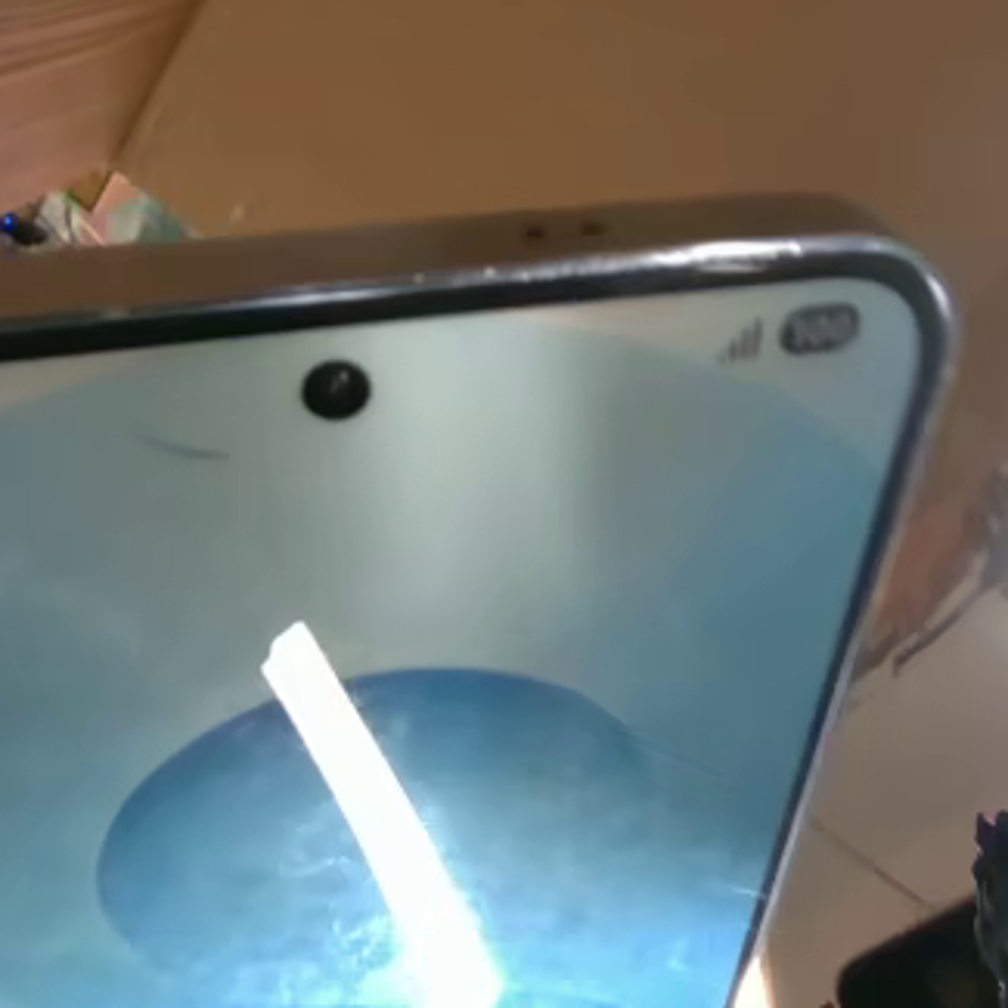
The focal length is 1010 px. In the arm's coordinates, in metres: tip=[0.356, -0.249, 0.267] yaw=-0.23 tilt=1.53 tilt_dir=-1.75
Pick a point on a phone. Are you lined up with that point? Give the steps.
Phone: pixel (240, 590)
Going straight down, the gripper lands at: (519, 854)
Gap right in the image ≈ 0.023 m (measured parallel to the ground, though from here the point appears left of the landing spot)
Gap up in the image ≈ 0.022 m
Image right, in the arm's axes = (cos(yaw), sin(yaw)) = (cos(-0.23), sin(-0.23)) = (0.974, -0.228)
Image up, in the arm's axes = (-sin(yaw), cos(yaw)) = (0.228, 0.974)
Move = gap right × image right + gap up × image up = 0.023 × (0.974, -0.228) + 0.022 × (0.228, 0.974) = (0.027, 0.016) m
Goal = tip + move = (0.356, -0.249) + (0.027, 0.016) = (0.383, -0.233) m
Length of the move = √(0.027² + 0.016²) = 0.031 m
Lined up (within 0.02 m)? 0.031 ≥ 0.02, so no
